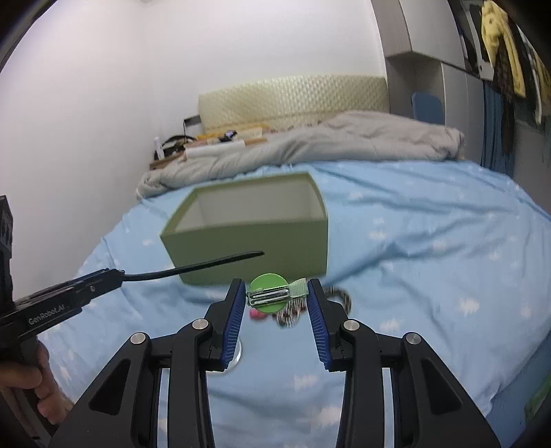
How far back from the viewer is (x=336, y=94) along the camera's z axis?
1552 millimetres

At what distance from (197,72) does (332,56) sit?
126.7cm

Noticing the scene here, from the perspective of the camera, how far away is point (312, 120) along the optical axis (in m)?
1.687

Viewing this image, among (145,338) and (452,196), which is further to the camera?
(452,196)

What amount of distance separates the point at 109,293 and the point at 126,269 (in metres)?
0.083

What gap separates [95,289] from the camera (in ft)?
0.420

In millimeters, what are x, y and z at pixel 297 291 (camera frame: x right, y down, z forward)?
(14, 35, 118)

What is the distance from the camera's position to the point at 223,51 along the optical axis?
1396mm

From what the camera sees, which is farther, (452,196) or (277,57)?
(277,57)

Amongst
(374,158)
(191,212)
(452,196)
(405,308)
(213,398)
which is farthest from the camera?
(374,158)

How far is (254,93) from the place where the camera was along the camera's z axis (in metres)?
1.578

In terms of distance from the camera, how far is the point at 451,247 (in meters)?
0.295

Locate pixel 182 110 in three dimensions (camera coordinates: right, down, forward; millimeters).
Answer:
(-887, -1155, 1674)

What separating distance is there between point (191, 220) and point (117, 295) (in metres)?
0.221

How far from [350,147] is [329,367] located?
83.5 cm

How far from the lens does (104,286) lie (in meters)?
0.137

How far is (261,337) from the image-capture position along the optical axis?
9.56 inches
